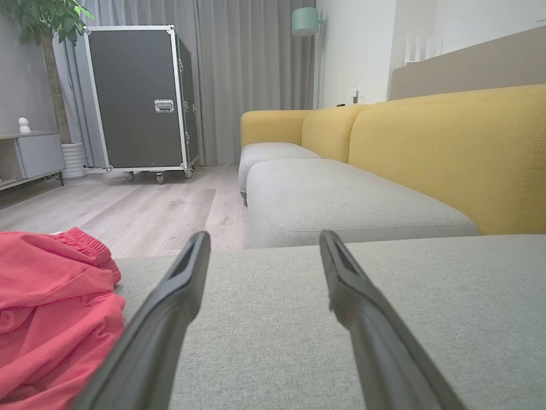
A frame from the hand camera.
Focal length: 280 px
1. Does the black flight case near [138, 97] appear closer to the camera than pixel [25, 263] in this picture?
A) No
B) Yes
A
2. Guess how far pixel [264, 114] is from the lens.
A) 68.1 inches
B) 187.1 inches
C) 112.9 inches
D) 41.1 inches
C
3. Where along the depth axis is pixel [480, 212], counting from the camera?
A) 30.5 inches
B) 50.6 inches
A
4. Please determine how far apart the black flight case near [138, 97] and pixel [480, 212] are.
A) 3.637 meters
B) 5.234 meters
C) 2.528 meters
C
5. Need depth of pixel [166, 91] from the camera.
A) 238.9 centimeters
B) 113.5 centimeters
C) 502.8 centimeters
A
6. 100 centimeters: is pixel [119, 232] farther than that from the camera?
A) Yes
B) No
A
